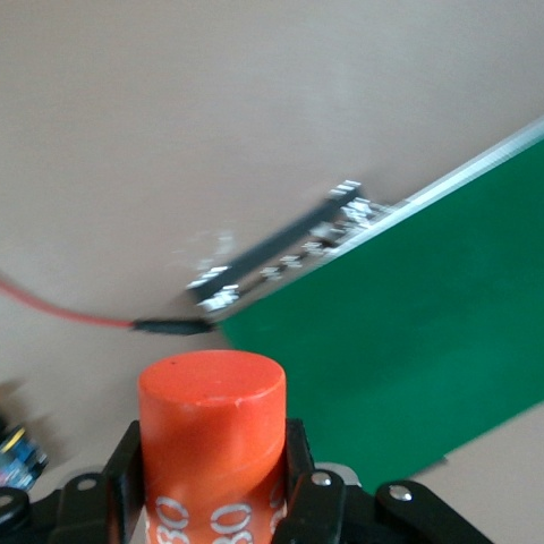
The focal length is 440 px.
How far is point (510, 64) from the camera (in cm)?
30.0
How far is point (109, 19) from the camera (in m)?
0.291
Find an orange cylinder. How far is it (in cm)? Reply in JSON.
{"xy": [212, 405], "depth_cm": 11.9}
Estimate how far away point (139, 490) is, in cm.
14.0
